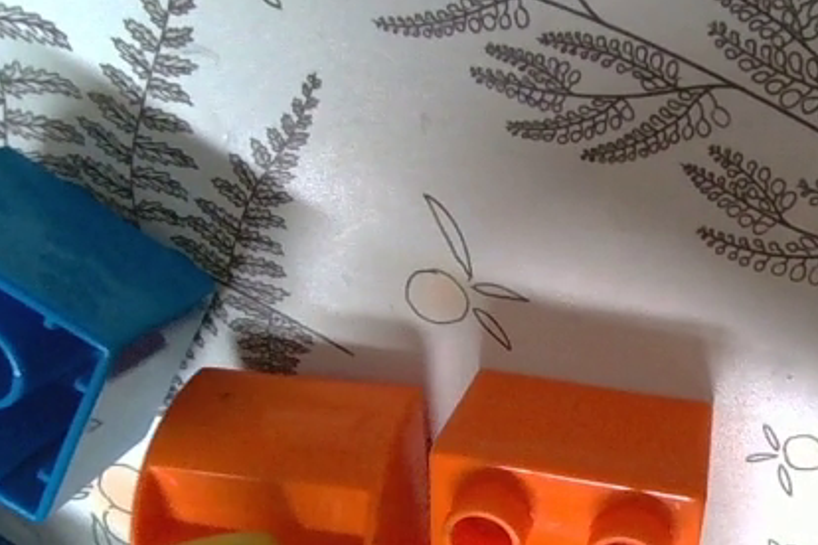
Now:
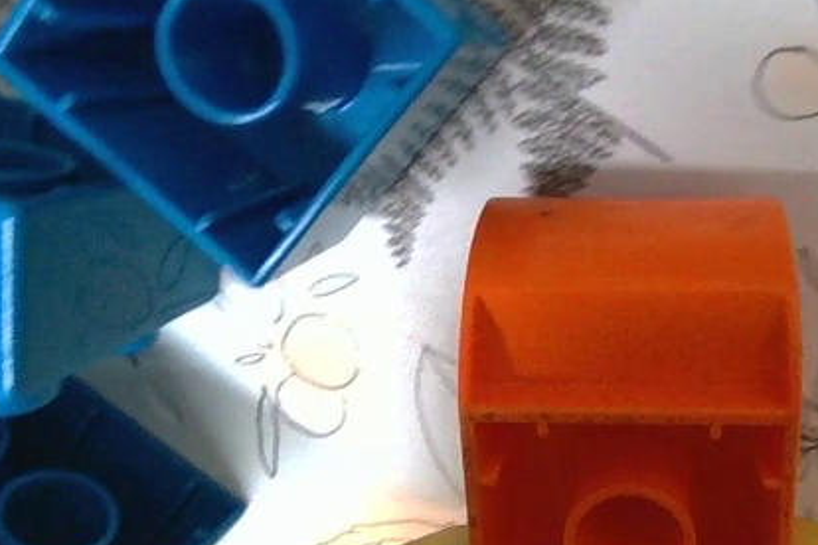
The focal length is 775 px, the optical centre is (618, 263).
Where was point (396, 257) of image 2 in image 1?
hidden
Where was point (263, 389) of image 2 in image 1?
[93, 516]
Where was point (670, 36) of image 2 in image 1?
[332, 262]
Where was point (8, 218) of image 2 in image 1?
out of view
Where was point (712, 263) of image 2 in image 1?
[333, 479]
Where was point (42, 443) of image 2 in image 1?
out of view
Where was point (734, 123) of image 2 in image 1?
[396, 327]
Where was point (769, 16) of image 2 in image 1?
[405, 246]
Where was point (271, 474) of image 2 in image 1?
out of view
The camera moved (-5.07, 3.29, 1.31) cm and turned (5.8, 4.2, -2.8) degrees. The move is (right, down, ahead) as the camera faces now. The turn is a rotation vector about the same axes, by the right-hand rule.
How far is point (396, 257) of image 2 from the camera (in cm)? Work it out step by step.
In image 1: hidden, so can't triangulate
Depth ≈ 9.4 cm
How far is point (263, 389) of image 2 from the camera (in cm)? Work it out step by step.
In image 1: (93, 516)
Lens distortion: too large to triangulate
Depth ≈ 10.1 cm
